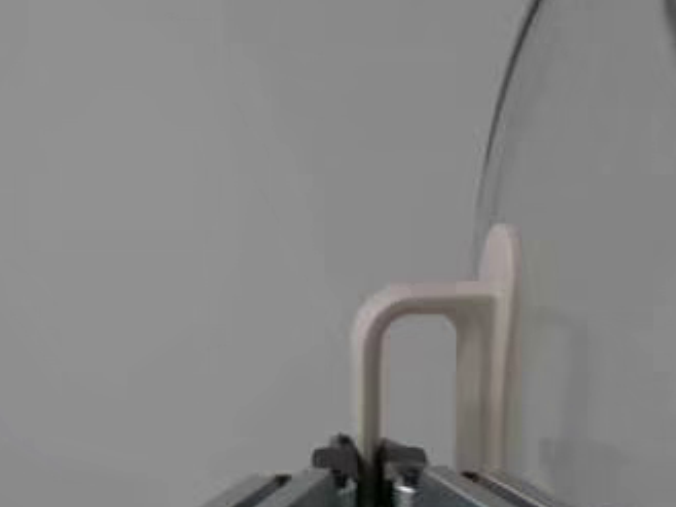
Compute the depth of the point at column 118, row 331 in camera coordinates. Tell me briefly.
The depth is 556 millimetres.
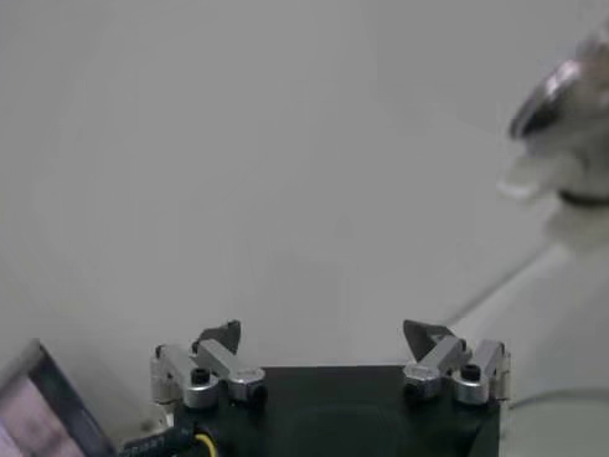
Compute the depth of the point at column 185, row 219 in camera coordinates. Tell me briefly.
The depth is 693 millimetres.
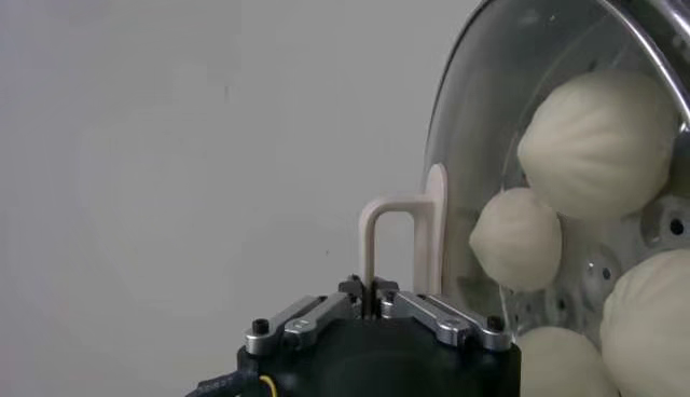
Compute the depth of the point at column 23, row 341 in camera coordinates. Tell me briefly.
The depth is 503 millimetres.
